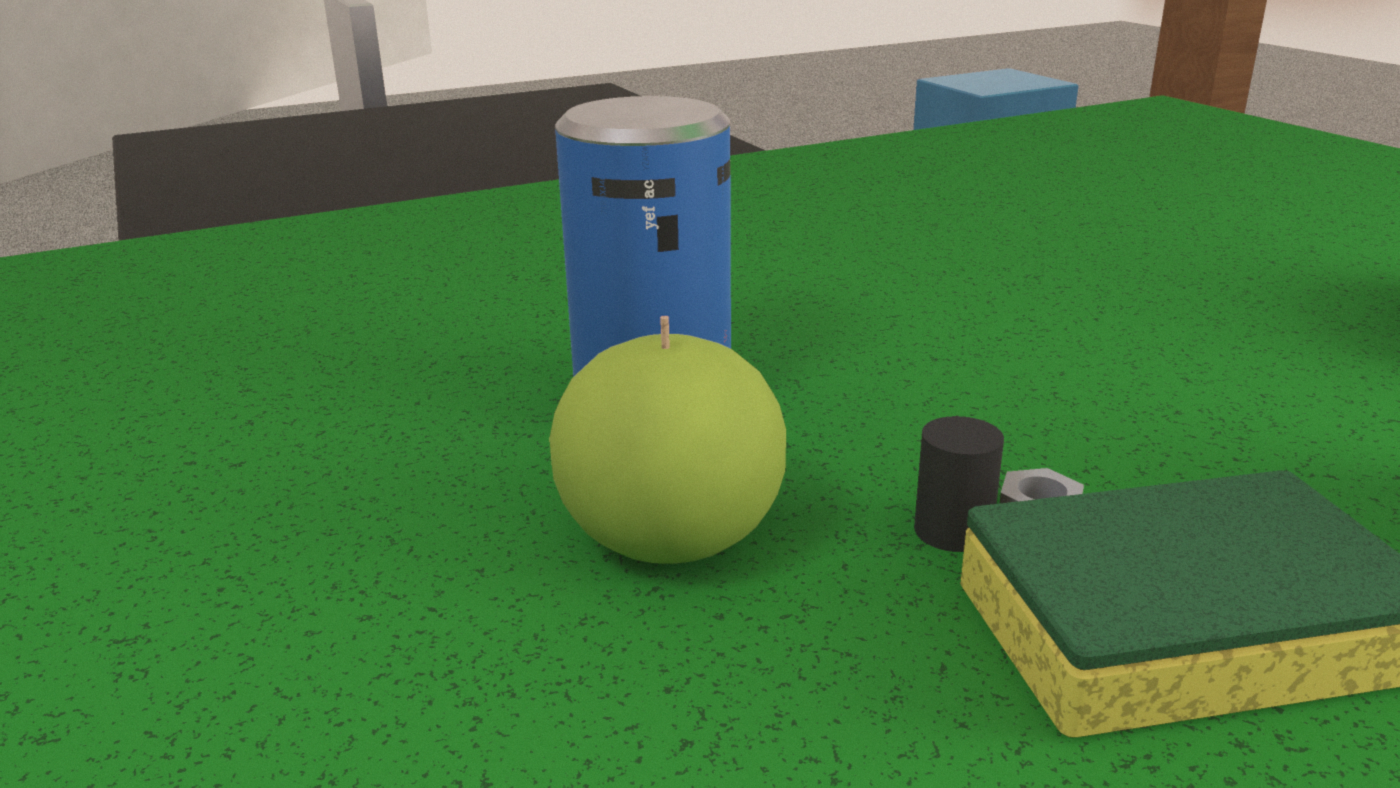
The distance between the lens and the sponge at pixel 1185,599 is thirty centimetres.
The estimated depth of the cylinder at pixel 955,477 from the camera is thirty-six centimetres.
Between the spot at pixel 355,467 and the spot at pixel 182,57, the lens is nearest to the spot at pixel 355,467.
